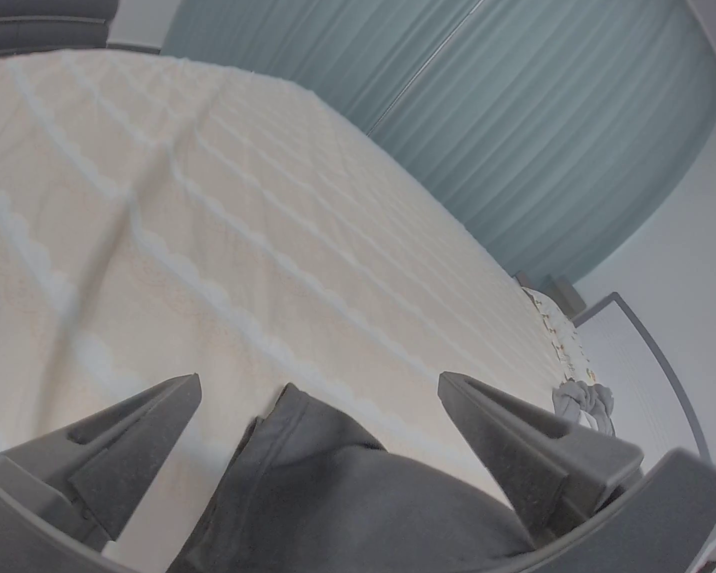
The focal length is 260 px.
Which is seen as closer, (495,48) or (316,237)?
(316,237)

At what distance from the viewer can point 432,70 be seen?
1.038 m

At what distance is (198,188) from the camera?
0.644 ft

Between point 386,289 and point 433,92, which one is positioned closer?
point 386,289

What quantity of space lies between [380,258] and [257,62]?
62.58 inches

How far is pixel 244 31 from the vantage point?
99.0 cm

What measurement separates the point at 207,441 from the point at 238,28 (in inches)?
75.83

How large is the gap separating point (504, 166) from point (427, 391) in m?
1.464

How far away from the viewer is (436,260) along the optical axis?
53.4 cm

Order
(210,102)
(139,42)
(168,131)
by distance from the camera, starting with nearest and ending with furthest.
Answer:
(168,131) < (210,102) < (139,42)

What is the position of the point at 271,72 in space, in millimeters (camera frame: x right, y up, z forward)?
(-469, 1234, 1139)

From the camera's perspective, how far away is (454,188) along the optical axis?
1385 millimetres

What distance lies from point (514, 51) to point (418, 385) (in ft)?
5.259

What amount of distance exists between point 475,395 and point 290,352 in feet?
0.421

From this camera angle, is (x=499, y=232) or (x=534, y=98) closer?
(x=534, y=98)

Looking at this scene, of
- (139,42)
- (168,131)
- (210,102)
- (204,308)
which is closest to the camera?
(204,308)

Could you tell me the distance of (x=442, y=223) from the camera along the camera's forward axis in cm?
84.0

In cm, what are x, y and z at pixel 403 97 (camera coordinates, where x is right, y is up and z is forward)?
(26.8, 96.7, 114.1)

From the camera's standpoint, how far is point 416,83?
1089 millimetres

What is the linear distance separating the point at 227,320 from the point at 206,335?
0.061ft

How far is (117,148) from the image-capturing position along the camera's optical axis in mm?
147

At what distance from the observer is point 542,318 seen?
4.108ft

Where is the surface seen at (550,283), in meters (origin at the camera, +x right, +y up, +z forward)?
(1.398, -0.017, 1.696)
